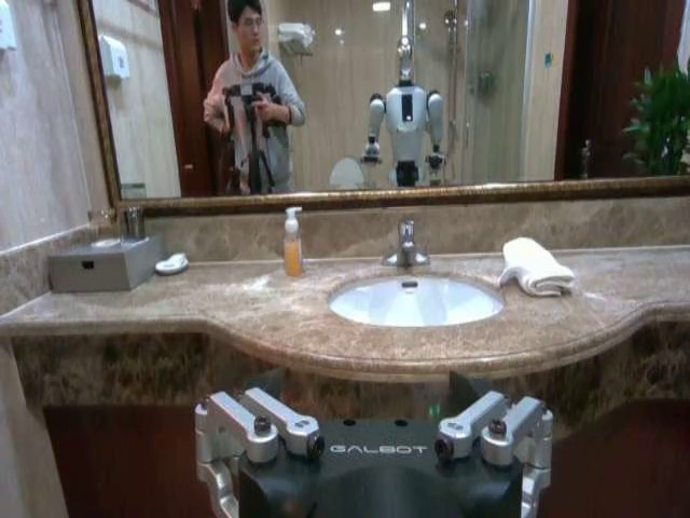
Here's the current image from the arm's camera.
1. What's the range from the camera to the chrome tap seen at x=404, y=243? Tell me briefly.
Around 1.032 m.
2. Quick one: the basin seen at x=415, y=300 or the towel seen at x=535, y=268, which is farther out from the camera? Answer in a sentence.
The basin is the more distant one.
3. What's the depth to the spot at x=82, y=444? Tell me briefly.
Close to 1.055 m.
